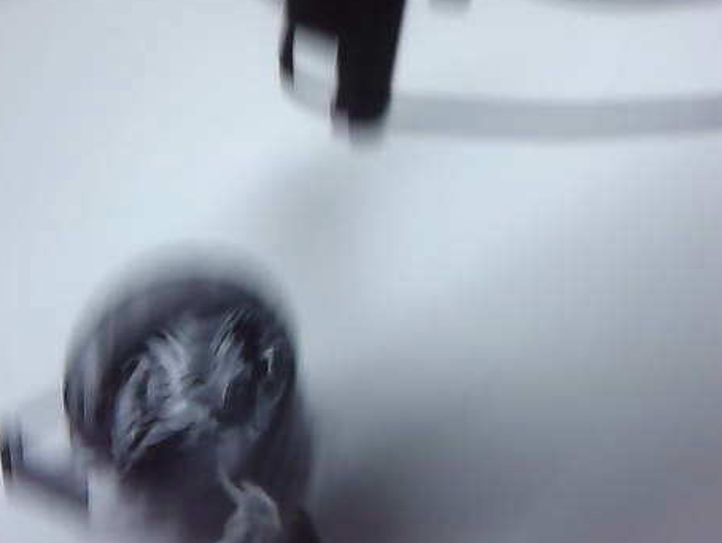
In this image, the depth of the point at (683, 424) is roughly 0.321m.
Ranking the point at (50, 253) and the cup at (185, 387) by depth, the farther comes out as the point at (50, 253).
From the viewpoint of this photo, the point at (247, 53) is 0.415m away.
